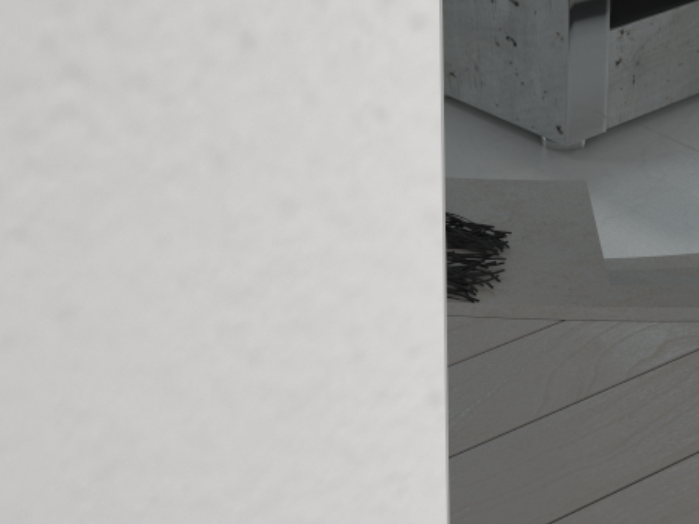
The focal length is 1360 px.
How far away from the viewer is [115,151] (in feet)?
0.90

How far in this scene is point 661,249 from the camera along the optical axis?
10.4ft

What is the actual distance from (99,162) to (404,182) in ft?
0.26

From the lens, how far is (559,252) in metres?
2.10

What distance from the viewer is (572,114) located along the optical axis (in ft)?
11.6

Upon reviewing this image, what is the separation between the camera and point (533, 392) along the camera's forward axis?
4.89 feet

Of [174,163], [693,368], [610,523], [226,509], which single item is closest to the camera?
[174,163]

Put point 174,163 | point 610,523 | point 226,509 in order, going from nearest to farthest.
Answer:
1. point 174,163
2. point 226,509
3. point 610,523

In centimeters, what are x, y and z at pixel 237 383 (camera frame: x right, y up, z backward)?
(-3, -3, -32)

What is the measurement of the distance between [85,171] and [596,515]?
1111 mm

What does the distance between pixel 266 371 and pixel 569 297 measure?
1704mm

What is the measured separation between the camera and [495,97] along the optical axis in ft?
12.3

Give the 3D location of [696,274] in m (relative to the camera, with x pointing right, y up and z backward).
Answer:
(0.59, -0.02, -2.38)

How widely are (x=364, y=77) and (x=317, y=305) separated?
0.06 m

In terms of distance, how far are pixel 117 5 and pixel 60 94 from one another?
0.07ft

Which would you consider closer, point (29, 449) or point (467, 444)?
point (29, 449)

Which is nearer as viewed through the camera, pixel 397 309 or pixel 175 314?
pixel 175 314

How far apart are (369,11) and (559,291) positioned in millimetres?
1739

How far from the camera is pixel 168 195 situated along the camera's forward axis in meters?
0.29

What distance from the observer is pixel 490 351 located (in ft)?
5.12

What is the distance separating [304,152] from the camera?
301mm

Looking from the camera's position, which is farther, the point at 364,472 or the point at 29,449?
the point at 364,472

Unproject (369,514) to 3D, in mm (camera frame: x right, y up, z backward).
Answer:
(5, -64, -358)
